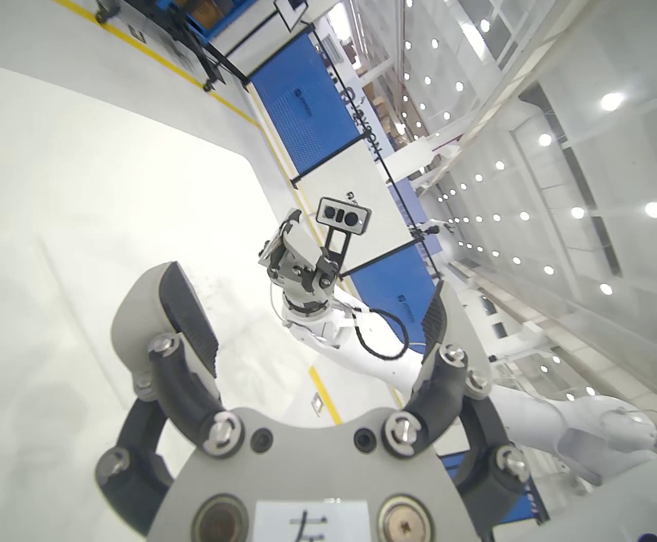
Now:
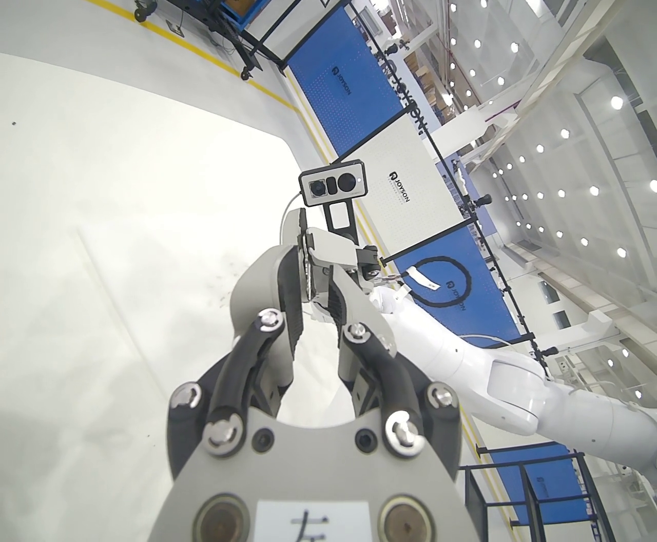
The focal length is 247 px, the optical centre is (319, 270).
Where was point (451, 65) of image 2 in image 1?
[404, 98]
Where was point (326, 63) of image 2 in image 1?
[289, 84]
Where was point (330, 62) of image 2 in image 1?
[293, 84]
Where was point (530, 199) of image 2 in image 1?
[471, 222]
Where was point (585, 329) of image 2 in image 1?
[520, 339]
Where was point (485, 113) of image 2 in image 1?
[432, 144]
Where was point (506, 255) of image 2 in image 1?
[450, 272]
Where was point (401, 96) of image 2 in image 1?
[358, 122]
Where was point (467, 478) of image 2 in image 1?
hidden
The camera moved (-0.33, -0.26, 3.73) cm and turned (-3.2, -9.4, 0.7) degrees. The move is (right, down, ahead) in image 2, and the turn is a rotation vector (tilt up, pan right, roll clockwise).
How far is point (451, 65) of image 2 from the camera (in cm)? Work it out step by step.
Same point in image 1: (404, 98)
Lens distortion: too large to triangulate
Estimated depth ≈ 536.6 cm
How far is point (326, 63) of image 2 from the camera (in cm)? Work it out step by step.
Same point in image 1: (289, 84)
Lens distortion: too large to triangulate
Estimated depth ≈ 284.8 cm
